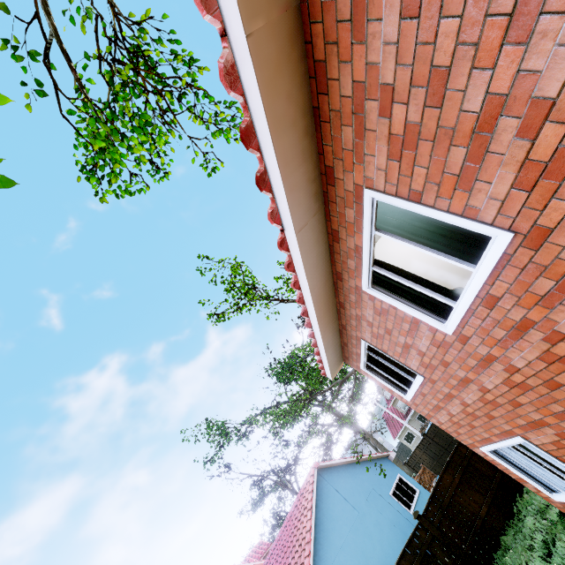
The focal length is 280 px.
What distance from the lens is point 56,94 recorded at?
14.5ft

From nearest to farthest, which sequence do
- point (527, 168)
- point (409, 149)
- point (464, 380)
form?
point (527, 168) < point (409, 149) < point (464, 380)

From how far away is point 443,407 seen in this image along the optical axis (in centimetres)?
600

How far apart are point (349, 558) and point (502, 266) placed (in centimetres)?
1687

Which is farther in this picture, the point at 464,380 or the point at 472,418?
the point at 472,418

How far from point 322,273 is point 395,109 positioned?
106 inches

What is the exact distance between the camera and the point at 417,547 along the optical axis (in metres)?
9.73

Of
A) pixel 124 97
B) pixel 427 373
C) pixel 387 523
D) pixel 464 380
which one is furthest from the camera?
pixel 387 523

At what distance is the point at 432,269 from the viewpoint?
5.59 metres

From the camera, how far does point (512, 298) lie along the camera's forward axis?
2.84 m

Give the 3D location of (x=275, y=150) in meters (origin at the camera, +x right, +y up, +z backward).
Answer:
(-0.06, 1.24, -2.66)

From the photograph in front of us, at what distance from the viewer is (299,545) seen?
14008 millimetres

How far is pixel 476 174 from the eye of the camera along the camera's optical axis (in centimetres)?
222

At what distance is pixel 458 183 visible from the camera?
236cm

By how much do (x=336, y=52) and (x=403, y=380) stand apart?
6.70 meters

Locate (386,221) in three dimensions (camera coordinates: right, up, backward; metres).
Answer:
(1.27, 0.75, -3.45)

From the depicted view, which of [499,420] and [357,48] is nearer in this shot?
[357,48]

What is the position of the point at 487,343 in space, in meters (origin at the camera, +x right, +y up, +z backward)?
(2.61, -0.78, -3.59)

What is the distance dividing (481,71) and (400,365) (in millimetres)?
7564

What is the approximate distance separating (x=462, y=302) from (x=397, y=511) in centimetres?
1858

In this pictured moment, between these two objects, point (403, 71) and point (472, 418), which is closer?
point (403, 71)

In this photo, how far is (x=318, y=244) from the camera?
161 inches

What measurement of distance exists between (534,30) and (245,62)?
1766 mm
